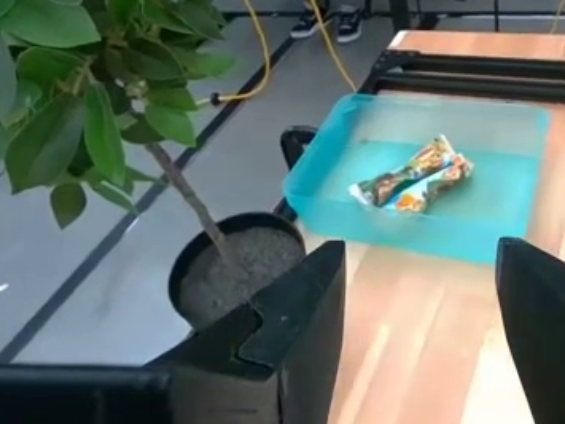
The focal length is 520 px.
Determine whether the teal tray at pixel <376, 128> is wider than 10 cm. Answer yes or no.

yes

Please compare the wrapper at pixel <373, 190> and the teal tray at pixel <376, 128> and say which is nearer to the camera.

The wrapper is closest.

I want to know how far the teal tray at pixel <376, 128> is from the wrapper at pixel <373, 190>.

Looks like 13.1 cm.

